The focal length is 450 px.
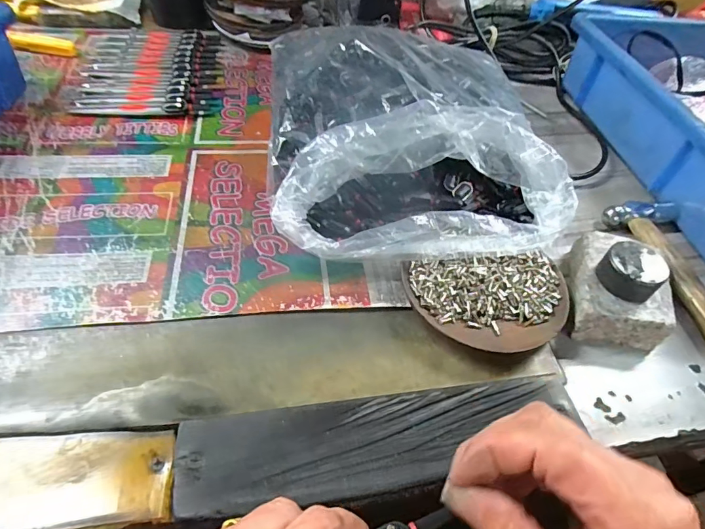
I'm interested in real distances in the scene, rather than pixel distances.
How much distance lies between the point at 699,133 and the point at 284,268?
340mm

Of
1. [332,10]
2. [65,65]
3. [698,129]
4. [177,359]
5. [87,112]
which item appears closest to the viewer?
[177,359]

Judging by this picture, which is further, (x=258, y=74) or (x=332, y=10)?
(x=332, y=10)

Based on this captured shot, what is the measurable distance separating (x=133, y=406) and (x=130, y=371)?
0.080ft

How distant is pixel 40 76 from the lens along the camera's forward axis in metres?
0.458

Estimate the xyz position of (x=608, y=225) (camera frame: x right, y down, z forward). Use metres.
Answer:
(0.222, -0.034, 0.387)

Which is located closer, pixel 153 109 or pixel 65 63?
pixel 153 109

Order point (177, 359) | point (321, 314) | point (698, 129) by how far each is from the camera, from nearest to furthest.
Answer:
point (177, 359), point (321, 314), point (698, 129)

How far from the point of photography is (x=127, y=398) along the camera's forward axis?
0.248 metres

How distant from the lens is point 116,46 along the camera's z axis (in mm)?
495

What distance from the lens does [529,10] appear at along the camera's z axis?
54.9cm

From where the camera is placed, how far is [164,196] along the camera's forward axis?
36.2 centimetres

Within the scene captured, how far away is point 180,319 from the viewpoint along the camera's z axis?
0.953 ft

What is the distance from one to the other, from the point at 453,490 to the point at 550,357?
15.3cm

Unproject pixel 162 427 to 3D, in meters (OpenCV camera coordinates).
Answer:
(-0.104, 0.089, 0.245)

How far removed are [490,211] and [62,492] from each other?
0.334 metres

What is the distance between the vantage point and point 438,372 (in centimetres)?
28.3

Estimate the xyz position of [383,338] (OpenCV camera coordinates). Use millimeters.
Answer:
(21, 49, 295)

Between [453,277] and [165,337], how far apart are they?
0.194 metres

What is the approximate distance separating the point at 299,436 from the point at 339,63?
307mm

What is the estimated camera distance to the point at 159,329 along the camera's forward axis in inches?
11.18

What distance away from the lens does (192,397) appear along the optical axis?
0.838 ft

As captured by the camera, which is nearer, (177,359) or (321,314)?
(177,359)
